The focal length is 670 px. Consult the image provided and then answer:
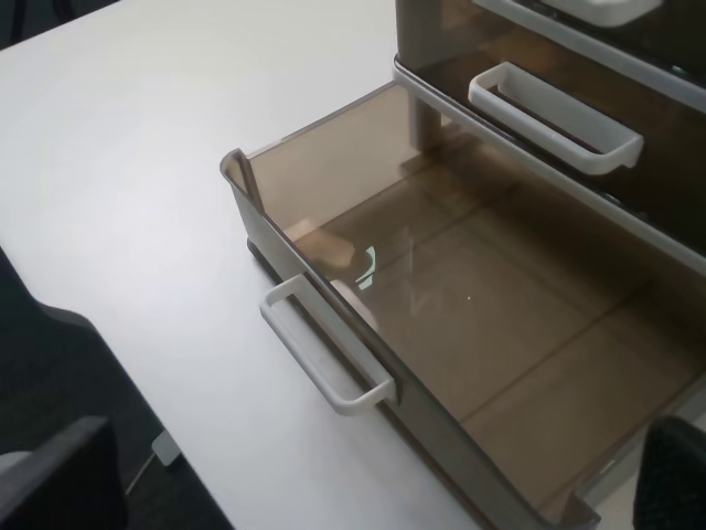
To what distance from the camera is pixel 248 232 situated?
507mm

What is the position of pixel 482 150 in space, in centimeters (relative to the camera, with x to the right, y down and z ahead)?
(10.5, -9.5, 55.4)

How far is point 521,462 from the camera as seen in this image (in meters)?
0.39

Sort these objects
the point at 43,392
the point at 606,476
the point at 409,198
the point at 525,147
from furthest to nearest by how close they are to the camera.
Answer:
the point at 43,392, the point at 409,198, the point at 525,147, the point at 606,476

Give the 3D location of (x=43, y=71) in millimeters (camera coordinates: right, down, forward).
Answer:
(-318, -199, 692)

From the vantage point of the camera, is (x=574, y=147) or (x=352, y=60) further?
(x=352, y=60)

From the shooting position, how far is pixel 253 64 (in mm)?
674

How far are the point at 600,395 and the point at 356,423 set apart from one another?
0.15 m

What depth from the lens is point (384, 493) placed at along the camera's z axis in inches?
15.52

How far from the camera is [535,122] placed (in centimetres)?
38.3

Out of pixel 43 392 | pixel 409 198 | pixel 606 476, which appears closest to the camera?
pixel 606 476

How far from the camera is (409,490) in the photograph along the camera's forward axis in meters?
0.39

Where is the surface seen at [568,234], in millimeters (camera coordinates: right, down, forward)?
(155, -23, 492)

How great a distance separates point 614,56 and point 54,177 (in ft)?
1.54

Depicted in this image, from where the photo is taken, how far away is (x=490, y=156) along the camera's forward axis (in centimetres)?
55.0

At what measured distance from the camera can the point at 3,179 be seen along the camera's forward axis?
0.59 meters

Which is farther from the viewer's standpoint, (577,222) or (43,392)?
(43,392)

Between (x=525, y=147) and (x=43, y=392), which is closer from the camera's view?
(x=525, y=147)

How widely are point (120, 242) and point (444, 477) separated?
12.19 inches

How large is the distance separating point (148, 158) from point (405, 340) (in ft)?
0.98

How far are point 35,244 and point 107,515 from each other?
490 mm

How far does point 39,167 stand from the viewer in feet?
1.97

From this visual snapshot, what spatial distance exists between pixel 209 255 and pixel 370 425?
190mm
